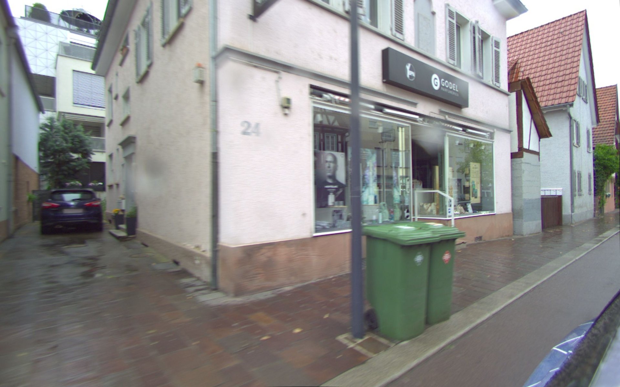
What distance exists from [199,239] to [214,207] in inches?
41.4

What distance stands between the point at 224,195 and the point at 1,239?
8069 millimetres

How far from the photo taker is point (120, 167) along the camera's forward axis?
11868 mm

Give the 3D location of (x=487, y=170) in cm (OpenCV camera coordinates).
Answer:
(575, -58, 1013)

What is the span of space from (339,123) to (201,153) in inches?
122

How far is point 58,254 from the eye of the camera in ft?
24.2

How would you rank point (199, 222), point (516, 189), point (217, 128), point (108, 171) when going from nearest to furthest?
point (217, 128), point (199, 222), point (516, 189), point (108, 171)

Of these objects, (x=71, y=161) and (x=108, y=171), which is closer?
(x=108, y=171)

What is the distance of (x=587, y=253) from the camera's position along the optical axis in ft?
25.1

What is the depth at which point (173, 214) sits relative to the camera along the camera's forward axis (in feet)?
22.1

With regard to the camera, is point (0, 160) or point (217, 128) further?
point (0, 160)

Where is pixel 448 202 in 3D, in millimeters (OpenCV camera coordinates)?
(3591, 313, 8057)

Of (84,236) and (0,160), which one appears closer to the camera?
(0,160)

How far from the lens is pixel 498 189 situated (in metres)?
10.0

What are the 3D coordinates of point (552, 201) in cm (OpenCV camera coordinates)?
(1079, 48, 1404)

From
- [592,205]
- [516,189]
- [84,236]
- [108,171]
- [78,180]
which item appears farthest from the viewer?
[78,180]

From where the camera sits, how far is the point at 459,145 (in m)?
9.87

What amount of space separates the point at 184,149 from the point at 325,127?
4176 mm

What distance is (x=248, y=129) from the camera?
15.3 ft

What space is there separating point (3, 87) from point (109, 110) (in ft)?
18.5

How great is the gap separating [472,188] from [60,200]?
14.3 m

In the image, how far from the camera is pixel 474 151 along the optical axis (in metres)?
10.4

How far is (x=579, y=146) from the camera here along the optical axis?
16.4 meters
